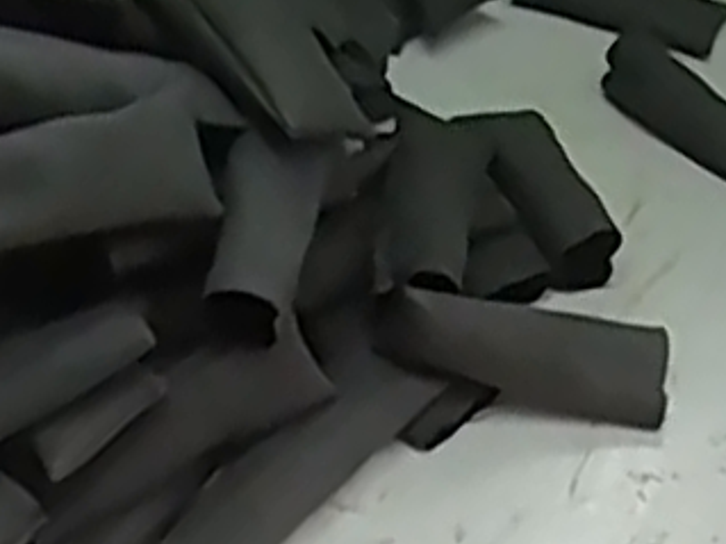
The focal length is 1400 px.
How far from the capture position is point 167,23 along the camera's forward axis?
508 millimetres

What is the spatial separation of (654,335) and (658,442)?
40 millimetres

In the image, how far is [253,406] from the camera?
0.482 metres

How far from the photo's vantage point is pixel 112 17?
501 millimetres

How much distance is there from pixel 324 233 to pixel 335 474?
93 mm

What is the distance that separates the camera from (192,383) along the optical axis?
1.553ft

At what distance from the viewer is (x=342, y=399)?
0.503m

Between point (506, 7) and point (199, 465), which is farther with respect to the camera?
point (506, 7)

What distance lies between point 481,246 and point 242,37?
130 millimetres

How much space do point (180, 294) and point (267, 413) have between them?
0.052m

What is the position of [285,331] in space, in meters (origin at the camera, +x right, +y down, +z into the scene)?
(-0.025, 0.019, 0.470)

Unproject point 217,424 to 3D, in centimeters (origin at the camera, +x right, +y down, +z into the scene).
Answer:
(-4.7, 5.0, 47.9)

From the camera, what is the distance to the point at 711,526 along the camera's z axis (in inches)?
18.82

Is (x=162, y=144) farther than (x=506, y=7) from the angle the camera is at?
No

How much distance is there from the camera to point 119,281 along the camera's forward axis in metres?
0.465

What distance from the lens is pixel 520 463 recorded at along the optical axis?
1.643 feet

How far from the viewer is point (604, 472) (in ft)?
1.633

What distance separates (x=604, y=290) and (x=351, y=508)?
0.138 meters

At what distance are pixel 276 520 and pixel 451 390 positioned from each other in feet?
0.244

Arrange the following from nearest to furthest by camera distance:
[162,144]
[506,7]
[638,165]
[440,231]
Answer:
[162,144] → [440,231] → [638,165] → [506,7]

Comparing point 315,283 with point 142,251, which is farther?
point 315,283

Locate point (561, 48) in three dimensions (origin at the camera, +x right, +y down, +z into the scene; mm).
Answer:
(95, -107, 666)

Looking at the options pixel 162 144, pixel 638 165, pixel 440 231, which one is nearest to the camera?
pixel 162 144
